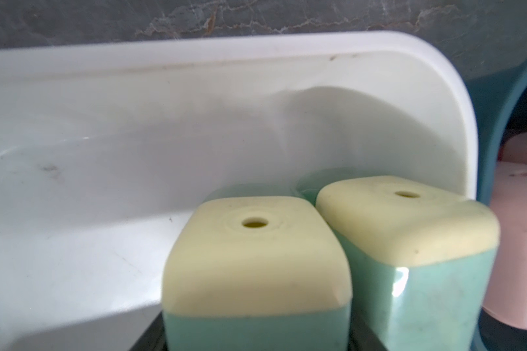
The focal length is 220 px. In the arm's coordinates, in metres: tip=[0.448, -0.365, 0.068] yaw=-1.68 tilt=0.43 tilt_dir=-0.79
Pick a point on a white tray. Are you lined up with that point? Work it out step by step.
White tray: pixel (91, 139)
Spot straight below the gripper: (235, 251)
Error right in the image: about -0.074 m
Error up in the image: about 0.066 m
Image right, in the arm's axes = (cos(yaw), sin(yaw)) = (cos(-1.68), sin(-1.68)) = (-0.109, -0.994)
Image up, in the arm's axes = (-sin(yaw), cos(yaw)) = (0.994, -0.109)
Move = error right * image right + error up * image up = -0.074 * (-0.109, -0.994) + 0.066 * (0.994, -0.109) = (0.074, 0.066) m
Goal = tip + move = (0.448, -0.365) + (0.074, 0.066) = (0.522, -0.299) m
Distance to move = sqrt(0.074^2 + 0.066^2) = 0.099 m
Lined up (within 0.02 m)? 0.099 >= 0.02, so no
